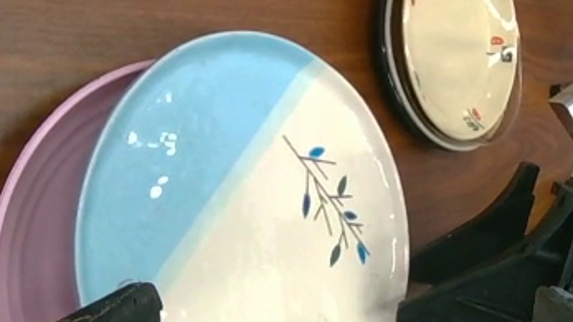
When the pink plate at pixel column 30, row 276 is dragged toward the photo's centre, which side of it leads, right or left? right
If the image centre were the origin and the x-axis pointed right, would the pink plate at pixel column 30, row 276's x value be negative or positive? negative
